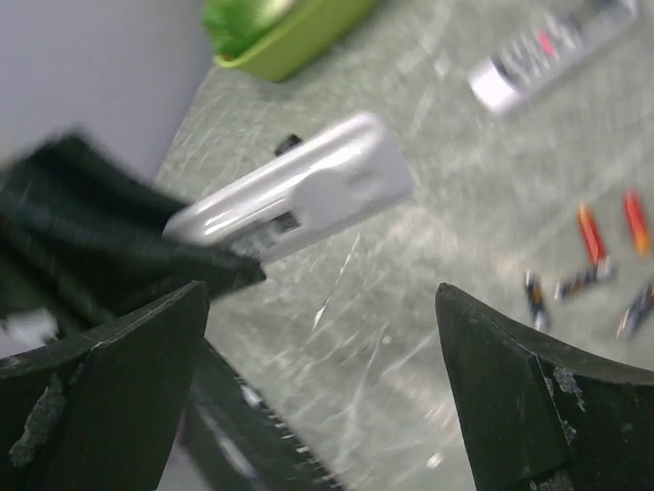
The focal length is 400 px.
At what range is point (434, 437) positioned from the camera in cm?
32.9

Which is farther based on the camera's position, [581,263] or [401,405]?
[401,405]

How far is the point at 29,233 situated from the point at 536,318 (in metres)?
0.33

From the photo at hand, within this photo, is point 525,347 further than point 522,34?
No

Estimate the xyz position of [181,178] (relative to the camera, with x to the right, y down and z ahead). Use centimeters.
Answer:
(-26.8, -11.3, 70.0)

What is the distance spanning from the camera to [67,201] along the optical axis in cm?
18.7

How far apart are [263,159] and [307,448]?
378mm

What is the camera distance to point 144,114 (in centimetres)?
74.7

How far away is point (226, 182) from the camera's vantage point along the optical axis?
61.6 cm

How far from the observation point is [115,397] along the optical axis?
3.49 inches

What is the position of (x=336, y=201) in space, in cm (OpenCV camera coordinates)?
(0.1, -2.0, 19.2)

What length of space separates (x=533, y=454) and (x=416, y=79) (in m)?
0.44

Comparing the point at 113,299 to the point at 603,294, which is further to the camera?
the point at 603,294

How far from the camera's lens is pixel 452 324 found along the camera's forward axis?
12.9 centimetres

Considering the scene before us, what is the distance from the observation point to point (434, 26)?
45.9 cm

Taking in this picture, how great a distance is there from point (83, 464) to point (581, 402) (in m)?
0.09

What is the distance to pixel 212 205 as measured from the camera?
202 millimetres
